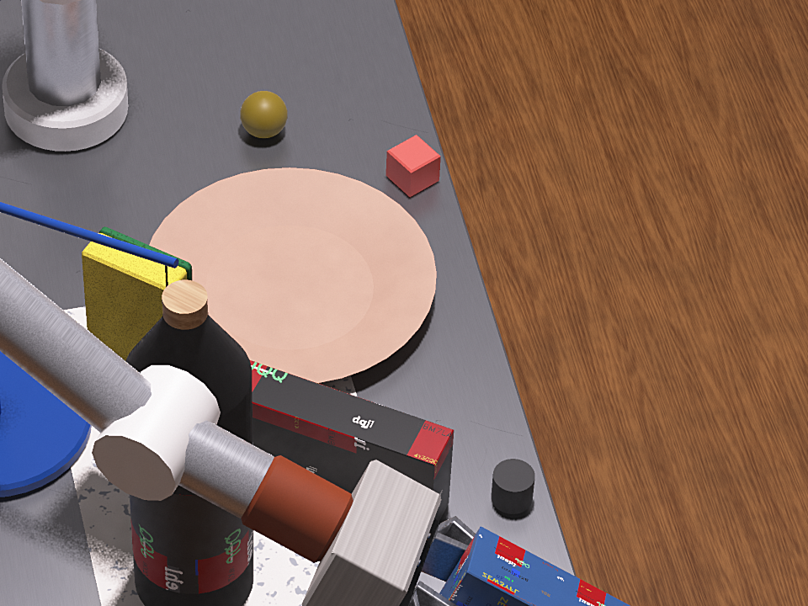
Q: How far is point 773,123 from where the picture was taken?
A: 3.48 meters
Q: How far apart are point 773,123 and the block seen at 412,166 in real space, point to point?
A: 1.16 meters
Q: What is the direct line distance between the plate seen at 305,268 and the cap seen at 512,486?
A: 0.29 meters
Q: Camera distance of the ball seen at 263,114?
A: 2.44 meters
Q: Who's farther from the camera here, point 693,590 or the plate seen at 305,268?
A: point 693,590
Q: please estimate depth for the cap seen at 512,486
A: 2.20 meters
Q: Tell me the distance from the viewpoint to the block seen at 412,166.
A: 2.41 meters
Q: nearer the camera? point 3,486 or point 256,459
A: point 256,459
